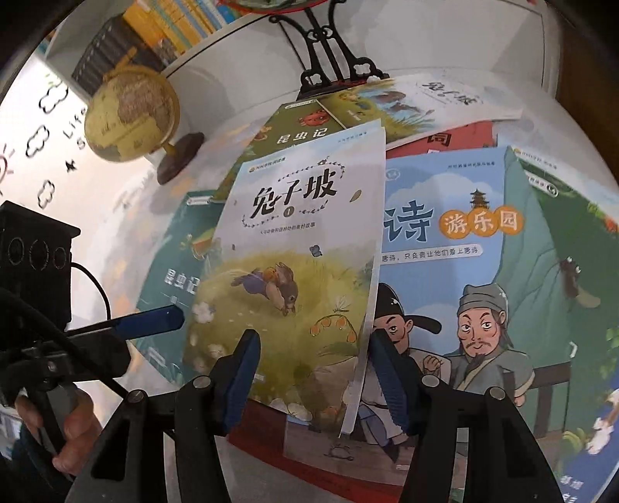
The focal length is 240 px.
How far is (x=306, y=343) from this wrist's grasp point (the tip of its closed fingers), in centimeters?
0.9

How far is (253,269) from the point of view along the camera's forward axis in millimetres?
179

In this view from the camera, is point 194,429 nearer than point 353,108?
Yes

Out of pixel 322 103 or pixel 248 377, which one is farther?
pixel 322 103

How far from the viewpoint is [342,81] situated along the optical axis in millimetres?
276

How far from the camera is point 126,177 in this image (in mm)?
589

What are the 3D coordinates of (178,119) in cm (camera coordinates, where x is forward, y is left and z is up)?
(31.9, 24.6, 28.5)

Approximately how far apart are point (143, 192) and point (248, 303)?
0.492 m

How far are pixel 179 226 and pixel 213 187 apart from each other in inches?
2.69

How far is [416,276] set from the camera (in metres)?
0.123

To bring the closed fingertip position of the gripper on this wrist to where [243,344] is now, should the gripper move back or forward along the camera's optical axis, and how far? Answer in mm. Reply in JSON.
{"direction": "back", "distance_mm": 29}

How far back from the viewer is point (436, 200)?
0.132m

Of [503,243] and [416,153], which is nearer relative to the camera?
[503,243]

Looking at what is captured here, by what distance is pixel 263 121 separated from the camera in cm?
32.3

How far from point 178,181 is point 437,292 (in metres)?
0.415

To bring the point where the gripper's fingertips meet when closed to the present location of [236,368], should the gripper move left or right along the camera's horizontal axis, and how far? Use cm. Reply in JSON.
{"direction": "left", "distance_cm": 3.0}

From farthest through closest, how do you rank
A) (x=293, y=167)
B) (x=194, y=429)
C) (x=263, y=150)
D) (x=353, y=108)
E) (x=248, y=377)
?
(x=263, y=150) > (x=353, y=108) > (x=293, y=167) > (x=248, y=377) > (x=194, y=429)

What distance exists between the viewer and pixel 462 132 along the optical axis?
0.162 metres

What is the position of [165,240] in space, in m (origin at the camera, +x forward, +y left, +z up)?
(0.274, 0.197, 0.046)

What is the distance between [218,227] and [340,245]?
0.140 m

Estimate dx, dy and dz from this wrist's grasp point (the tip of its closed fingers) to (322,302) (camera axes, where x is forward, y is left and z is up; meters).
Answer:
(0.011, -0.005, 0.020)

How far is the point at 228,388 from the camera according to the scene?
0.071m

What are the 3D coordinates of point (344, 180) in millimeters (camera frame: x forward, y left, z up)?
(164, -24, 68)

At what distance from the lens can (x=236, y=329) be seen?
16.7cm

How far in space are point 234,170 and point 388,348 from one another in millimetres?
269

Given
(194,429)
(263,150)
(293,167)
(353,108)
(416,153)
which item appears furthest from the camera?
(263,150)

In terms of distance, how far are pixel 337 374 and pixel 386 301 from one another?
0.047 meters
